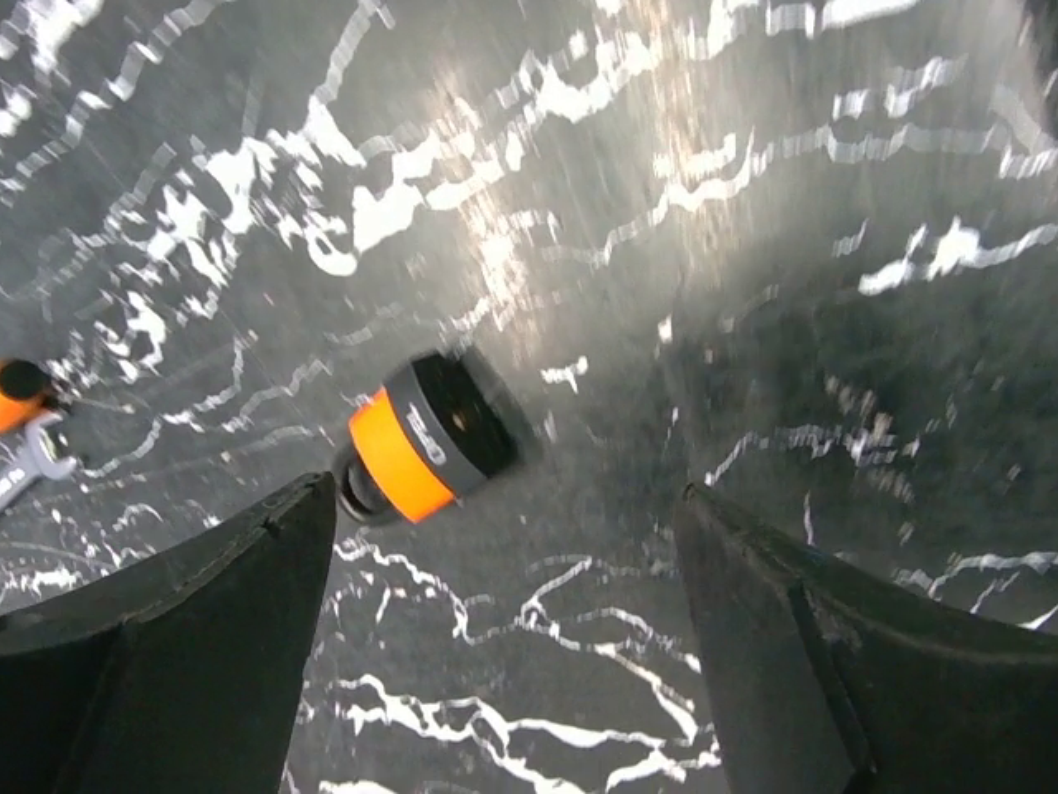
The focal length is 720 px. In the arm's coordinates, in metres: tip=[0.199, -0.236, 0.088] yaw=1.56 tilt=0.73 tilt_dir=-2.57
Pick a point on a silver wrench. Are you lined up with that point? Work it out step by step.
Silver wrench: at (37, 463)
Going straight down, the gripper lands at: (621, 396)
Error right in the image ≈ -0.311 m
Error up in the image ≈ -0.073 m
Image right, in the arm's axes = (cos(yaw), sin(yaw)) = (cos(1.56), sin(1.56)) = (0.011, 1.000)
Image up, in the arm's axes = (-sin(yaw), cos(yaw)) = (-1.000, 0.011)
Move = error right × image right + error up × image up = -0.311 × (0.011, 1.000) + (-0.073) × (-1.000, 0.011) = (0.070, -0.312) m
Target = tip + move = (0.199, -0.236) + (0.070, -0.312) = (0.269, -0.548) m
Distance to move = √(0.070² + (-0.312)²) = 0.320 m
Lined up (within 0.02 m)? 0.320 ≥ 0.02, so no
